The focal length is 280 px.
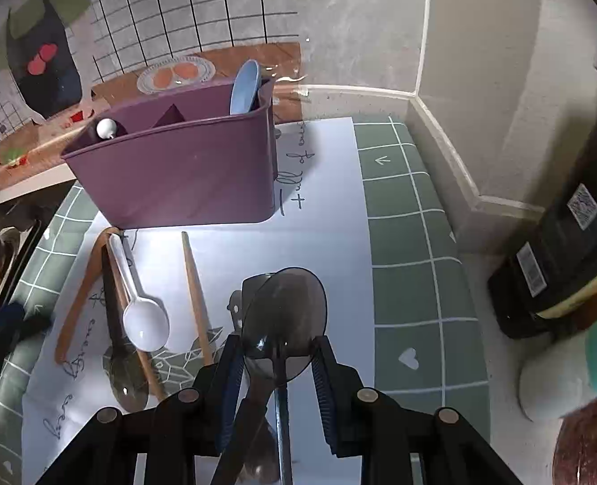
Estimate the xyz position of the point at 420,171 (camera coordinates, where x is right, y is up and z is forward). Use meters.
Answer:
(0.121, 0.072, 0.249)

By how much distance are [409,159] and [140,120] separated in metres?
0.27

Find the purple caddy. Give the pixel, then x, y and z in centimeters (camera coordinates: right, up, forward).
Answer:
[190,178], at (-8.3, 5.1, 20.1)

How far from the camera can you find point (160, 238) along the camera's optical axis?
0.24 m

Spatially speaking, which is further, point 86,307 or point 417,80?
point 417,80

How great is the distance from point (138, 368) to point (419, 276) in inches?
8.82

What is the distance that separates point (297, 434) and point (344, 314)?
0.09 metres

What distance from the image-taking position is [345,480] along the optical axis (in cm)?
11.8

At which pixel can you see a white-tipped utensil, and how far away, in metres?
[106,128], 0.209 metres

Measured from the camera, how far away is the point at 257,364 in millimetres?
109

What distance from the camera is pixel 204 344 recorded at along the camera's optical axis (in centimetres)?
17.8

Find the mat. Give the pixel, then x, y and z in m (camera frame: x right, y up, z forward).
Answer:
(405, 281), at (0.081, -0.028, 0.196)

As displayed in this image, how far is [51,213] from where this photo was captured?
0.28 metres

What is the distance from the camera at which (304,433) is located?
140mm

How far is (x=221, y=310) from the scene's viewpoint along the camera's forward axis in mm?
194

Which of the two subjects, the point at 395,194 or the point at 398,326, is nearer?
the point at 398,326

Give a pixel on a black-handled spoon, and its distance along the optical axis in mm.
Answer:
(118, 326), 184 mm

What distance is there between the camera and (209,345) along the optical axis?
6.99 inches

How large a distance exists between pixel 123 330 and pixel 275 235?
152 mm

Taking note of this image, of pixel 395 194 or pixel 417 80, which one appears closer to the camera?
pixel 395 194

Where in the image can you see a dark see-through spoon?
(286,313)

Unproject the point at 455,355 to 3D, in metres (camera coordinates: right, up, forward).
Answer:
(0.109, -0.073, 0.155)

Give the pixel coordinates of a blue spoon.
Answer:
(243, 86)
